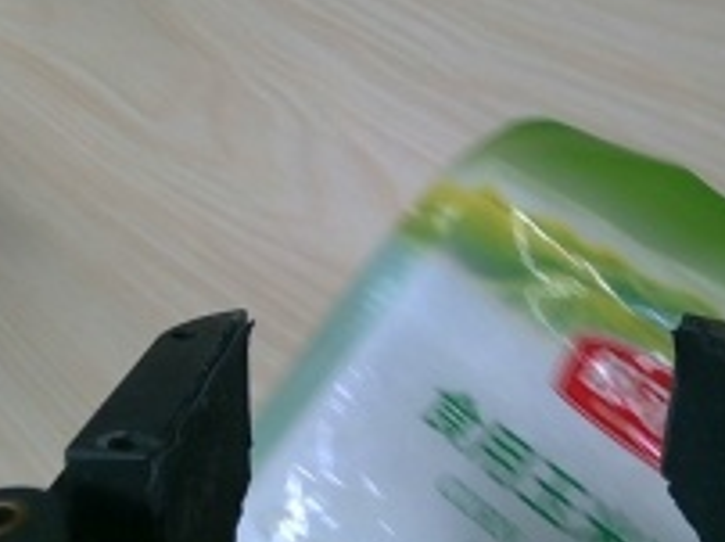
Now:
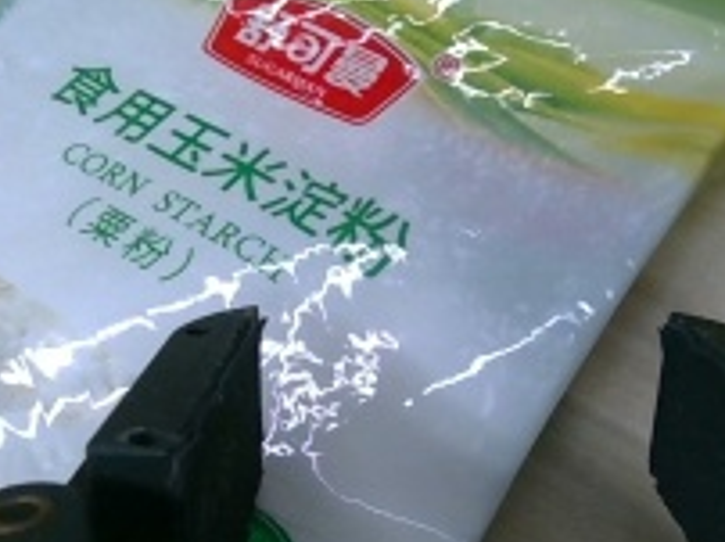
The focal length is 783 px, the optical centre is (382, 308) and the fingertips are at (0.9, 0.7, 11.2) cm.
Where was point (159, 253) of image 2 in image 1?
out of view
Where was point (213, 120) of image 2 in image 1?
[571, 471]
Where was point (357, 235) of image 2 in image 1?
out of view
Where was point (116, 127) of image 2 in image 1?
[484, 464]
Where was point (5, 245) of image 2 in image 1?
out of view
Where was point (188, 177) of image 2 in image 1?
[556, 535]
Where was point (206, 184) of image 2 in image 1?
out of view
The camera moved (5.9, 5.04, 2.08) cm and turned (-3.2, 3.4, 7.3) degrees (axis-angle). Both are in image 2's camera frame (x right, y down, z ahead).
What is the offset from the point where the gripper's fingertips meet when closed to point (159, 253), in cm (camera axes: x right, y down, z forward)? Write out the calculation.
In image 1: out of view, so can't triangulate
Depth by eye ≈ 11.8 cm
Right of the camera = (x - centre x) · depth / focal length = (159 - 382) · 11.8 / 783 = -3.4 cm
Down from the camera = (y - centre y) · depth / focal length = (253 - 308) · 11.8 / 783 = -0.8 cm
From the fingertips = (right, down, depth) - fingertips = (-3.4, -0.8, 11.8) - (0.9, 0.7, 11.2) = (-4.3, -1.5, 0.6) cm
Between the fingers? maybe
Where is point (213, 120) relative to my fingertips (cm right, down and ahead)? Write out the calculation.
In image 1: (571, 471)
Lens distortion: small
Corrected for the turn = (571, 471) rotated by (3.2, -3.4, -7.3) degrees = (537, 402)
Shift in x = 537 - 213 = 324 px
Pixels from centre = 537 - 382 = 155 px
Depth = (focal length · move right - pixels from centre · move ahead) / shift = (783 · 5.9 - 155 · 2.08) / 324 = (4619.7 - 322.4) / 324 = 4297.3 / 324 = 13.3 cm
Right of the camera = (x - centre x) · depth / focal length = (213 - 382) · 13.3 / 783 = -2.9 cm
Down from the camera = (y - centre y) · depth / focal length = (120 - 308) · 13.3 / 783 = -3.2 cm
From the fingertips = (right, down, depth) - fingertips = (-2.9, -3.2, 13.3) - (0.9, 0.7, 11.2) = (-3.8, -3.9, 2.1) cm
Between the fingers? no
